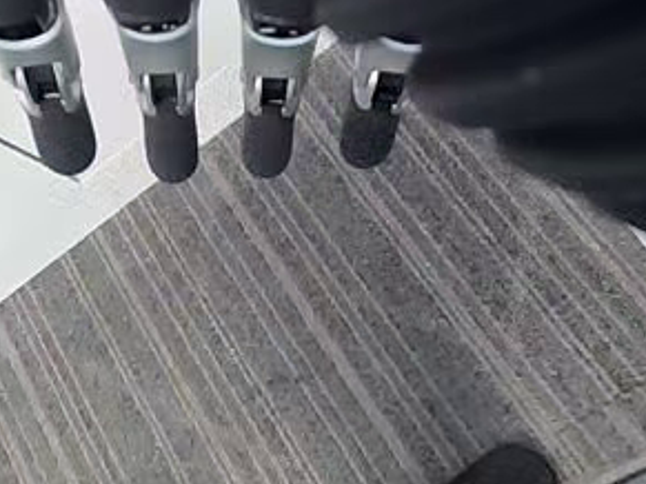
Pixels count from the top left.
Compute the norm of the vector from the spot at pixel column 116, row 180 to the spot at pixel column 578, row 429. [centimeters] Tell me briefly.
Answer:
About 48.2cm.
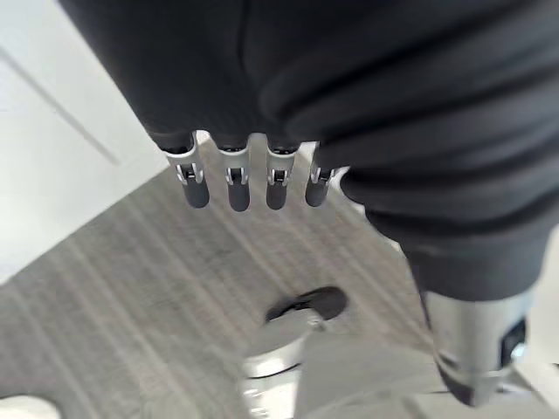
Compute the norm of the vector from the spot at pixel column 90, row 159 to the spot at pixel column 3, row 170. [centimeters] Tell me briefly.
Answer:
About 12.5cm.
